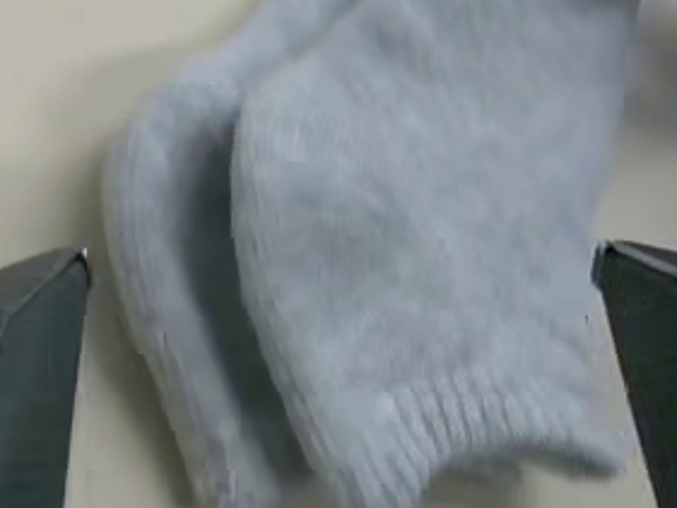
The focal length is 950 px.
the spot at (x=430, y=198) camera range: 0.165 m
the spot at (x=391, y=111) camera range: 0.166 m
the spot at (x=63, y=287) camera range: 0.102 m
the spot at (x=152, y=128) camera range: 0.134 m
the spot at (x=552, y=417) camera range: 0.167 m
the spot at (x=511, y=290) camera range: 0.177 m
